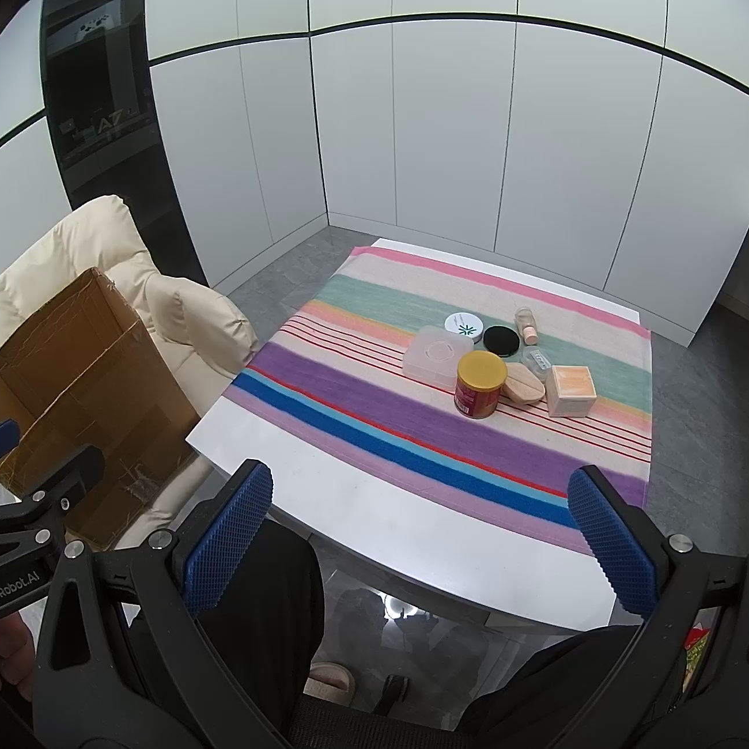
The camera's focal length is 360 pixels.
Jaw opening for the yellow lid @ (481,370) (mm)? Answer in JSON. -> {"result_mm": 57}
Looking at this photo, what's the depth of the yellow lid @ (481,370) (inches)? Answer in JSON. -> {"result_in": 15.5}
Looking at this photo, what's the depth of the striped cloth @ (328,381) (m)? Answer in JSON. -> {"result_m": 0.460}
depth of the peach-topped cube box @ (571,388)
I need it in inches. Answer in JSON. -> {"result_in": 15.7}
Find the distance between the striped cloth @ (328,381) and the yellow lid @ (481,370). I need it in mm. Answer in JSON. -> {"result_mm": 202}
